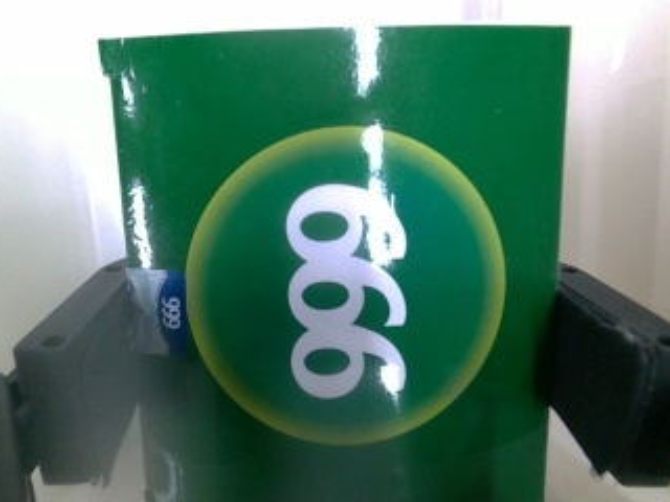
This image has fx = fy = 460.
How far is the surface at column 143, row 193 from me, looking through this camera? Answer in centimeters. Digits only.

7.1

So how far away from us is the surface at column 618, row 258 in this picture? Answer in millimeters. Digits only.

189

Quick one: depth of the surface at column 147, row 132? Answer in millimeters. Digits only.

69

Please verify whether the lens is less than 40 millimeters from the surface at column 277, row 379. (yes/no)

no

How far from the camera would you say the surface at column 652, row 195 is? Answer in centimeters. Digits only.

18.5

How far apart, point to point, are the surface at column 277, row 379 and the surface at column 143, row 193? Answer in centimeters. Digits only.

3.8

